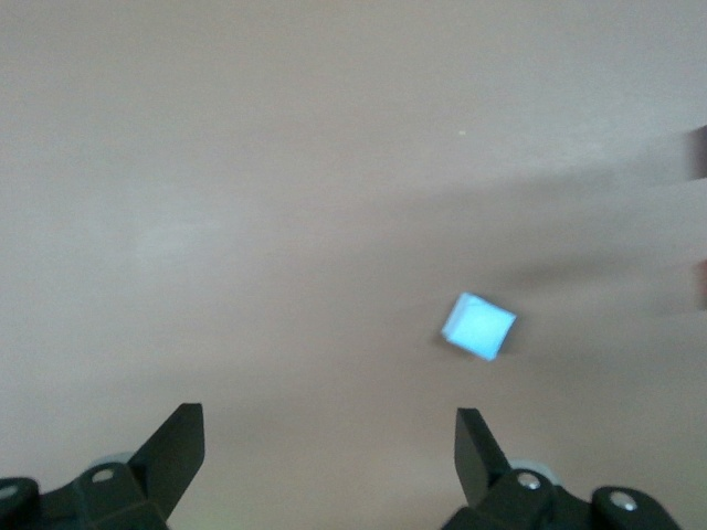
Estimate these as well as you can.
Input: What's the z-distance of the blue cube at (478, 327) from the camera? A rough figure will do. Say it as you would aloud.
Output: Fifty-five centimetres
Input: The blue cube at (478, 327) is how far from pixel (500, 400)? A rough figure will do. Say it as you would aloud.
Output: Twelve centimetres
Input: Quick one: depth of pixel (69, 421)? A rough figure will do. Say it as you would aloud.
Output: Sixty-three centimetres
